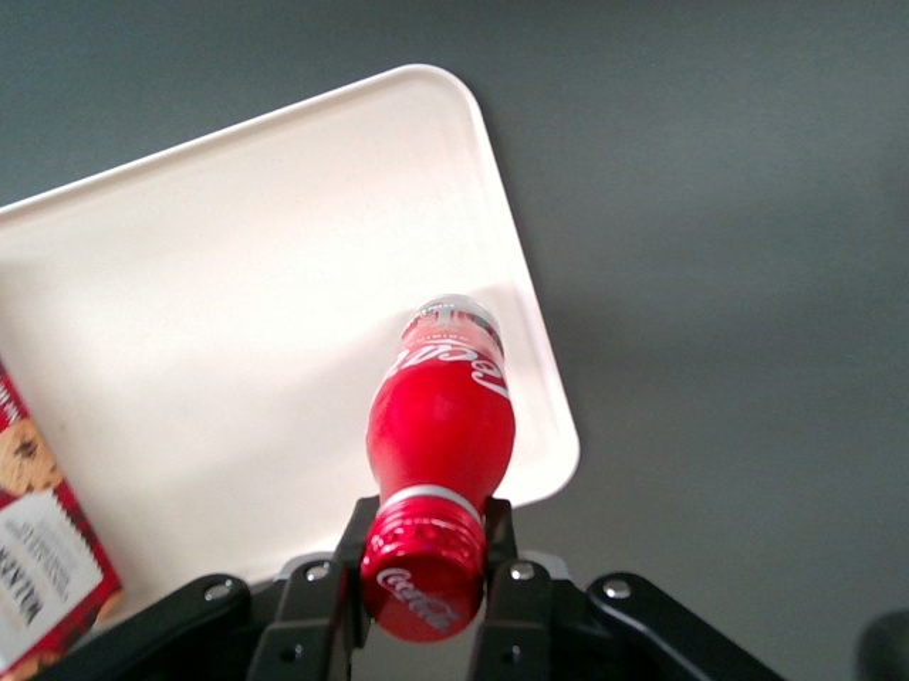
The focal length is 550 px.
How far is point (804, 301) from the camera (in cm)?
32.5
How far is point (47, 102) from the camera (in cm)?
29.3
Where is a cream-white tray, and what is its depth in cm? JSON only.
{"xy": [215, 284], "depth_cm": 31.4}
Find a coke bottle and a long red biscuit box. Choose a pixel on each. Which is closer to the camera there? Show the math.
Coke bottle: pixel (439, 413), depth ≈ 16.2 cm
Long red biscuit box: pixel (36, 568), depth ≈ 29.6 cm
Depths: 16.2 < 29.6
Closer: coke bottle
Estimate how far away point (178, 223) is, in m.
0.31
